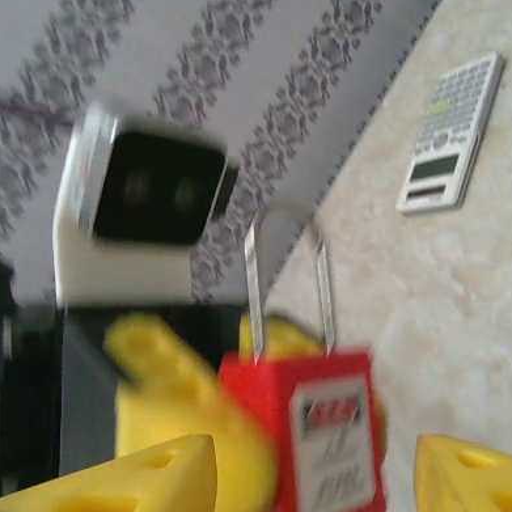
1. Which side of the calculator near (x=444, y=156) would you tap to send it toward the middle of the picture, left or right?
right
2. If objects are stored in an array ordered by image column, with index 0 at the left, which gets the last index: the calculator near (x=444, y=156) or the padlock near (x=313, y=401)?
the calculator
